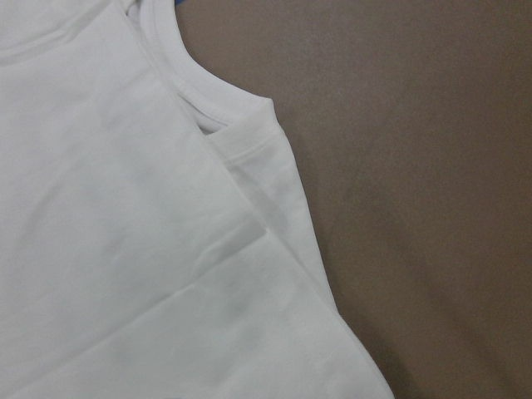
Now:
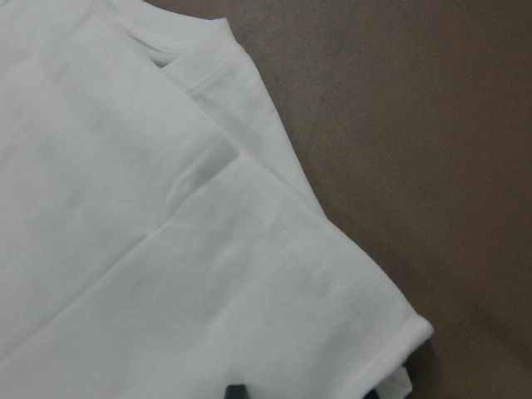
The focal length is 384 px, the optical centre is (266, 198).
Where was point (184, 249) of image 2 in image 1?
[204, 314]
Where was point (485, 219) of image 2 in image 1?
[480, 339]
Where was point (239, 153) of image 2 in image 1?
[266, 232]
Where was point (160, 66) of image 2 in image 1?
[205, 134]
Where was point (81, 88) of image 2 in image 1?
[131, 141]
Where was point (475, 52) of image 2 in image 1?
[496, 174]
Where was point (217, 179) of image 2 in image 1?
[242, 253]
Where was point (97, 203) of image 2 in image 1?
[132, 254]
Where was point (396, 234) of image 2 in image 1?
[397, 337]
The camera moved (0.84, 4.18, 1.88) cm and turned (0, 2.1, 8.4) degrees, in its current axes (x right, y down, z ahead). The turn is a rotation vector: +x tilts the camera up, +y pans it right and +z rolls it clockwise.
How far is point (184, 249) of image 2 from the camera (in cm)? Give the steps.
In image 1: (204, 314)
Lens distortion: small
With the camera's turn undone = (204, 314) rotated by (0, -2.1, -8.4) degrees = (207, 324)
Shift in y = 324 − 249 = 75 px
Pixels from centre = 324 − 198 = 126 px
Depth = (focal length × move down − pixels from centre × move ahead) / shift = (384 × 4.18 − 126 × 1.88) / 75 = (1605.12 − 236.88) / 75 = 1368.24 / 75 = 18.2 cm
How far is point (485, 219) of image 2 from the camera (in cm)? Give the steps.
In image 1: (480, 339)
Lens distortion: small
With the camera's turn undone = (480, 339) rotated by (0, -2.1, -8.4) degrees = (480, 305)
Shift in y = 305 − 219 = 86 px
Pixels from centre = 305 − 198 = 107 px
Depth = (focal length × move down − pixels from centre × move ahead) / shift = (384 × 4.18 − 107 × 1.88) / 86 = (1605.12 − 201.16) / 86 = 1403.96 / 86 = 16.3 cm
